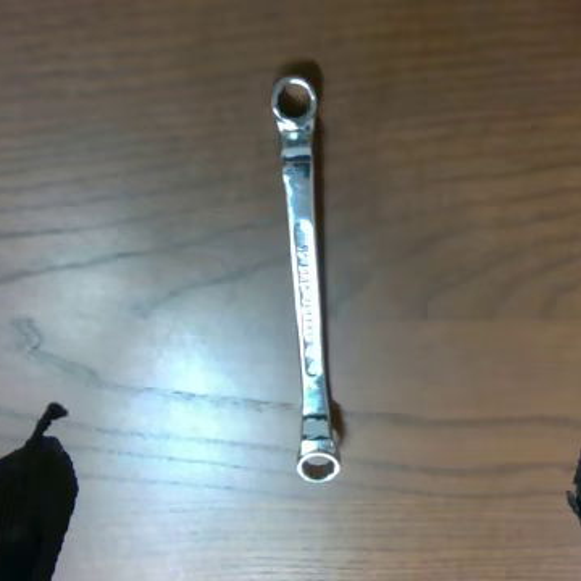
Advance the TCP 0.2 m along its approach direction: would it remain short of the shiny wrench at (318, 451)? (yes/no)

No

